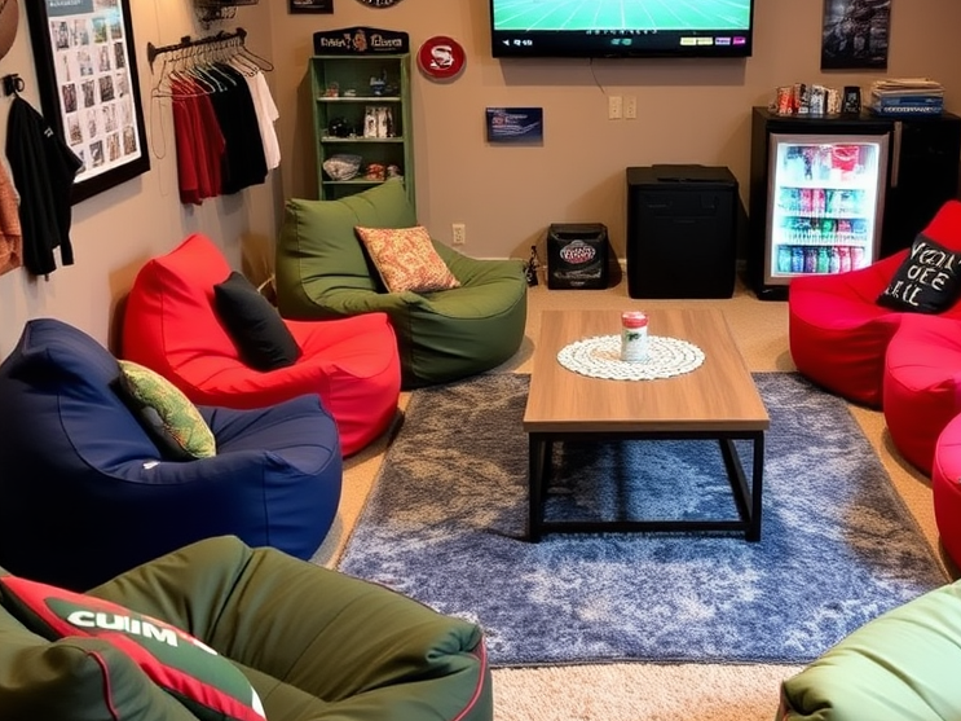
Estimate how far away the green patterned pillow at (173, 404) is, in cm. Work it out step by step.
Endpoints: (120, 360), (213, 458)
True size ≈ 40.7 cm
Size in pixels = √((213 − 120)² + (458 − 360)²) = 135 px
Focal length ≈ 1150 px
Distance = focal length × true size ÷ size in pixels = 1150 × 40.7 ÷ 135 = 346.7 cm
